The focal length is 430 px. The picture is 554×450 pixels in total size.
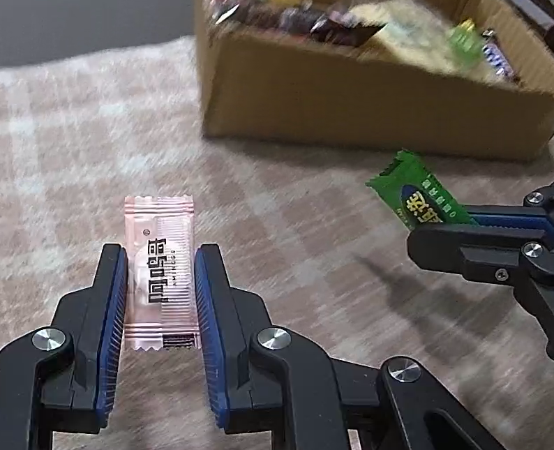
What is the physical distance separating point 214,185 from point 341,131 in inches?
2.85

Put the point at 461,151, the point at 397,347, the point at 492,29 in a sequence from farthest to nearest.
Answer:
1. the point at 492,29
2. the point at 461,151
3. the point at 397,347

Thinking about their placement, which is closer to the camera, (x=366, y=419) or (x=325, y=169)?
(x=366, y=419)

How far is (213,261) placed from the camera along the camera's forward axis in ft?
0.380

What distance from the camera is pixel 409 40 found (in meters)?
0.251

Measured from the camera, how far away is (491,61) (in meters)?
0.288

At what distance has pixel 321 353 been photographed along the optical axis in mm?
85

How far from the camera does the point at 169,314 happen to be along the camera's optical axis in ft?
0.393

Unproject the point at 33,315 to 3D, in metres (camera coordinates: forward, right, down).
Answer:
(0.137, -0.086, 0.037)

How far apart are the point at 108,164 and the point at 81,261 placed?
5.1 cm

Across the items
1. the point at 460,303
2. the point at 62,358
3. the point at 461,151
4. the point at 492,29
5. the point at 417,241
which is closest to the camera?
the point at 62,358

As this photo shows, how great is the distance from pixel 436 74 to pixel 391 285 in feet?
0.319

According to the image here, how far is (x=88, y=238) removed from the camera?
16.0cm

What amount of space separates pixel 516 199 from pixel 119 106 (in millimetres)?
253

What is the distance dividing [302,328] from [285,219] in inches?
2.02

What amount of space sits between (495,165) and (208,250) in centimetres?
23.0

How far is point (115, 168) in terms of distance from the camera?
0.183 meters

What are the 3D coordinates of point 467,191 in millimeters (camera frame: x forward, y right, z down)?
(243, 117, -15)

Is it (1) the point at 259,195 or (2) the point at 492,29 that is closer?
(1) the point at 259,195

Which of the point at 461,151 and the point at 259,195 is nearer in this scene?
the point at 259,195

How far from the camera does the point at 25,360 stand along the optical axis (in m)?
0.068

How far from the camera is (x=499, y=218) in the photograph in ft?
0.470

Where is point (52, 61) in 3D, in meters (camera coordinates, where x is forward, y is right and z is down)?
(0.599, -0.364, -0.266)
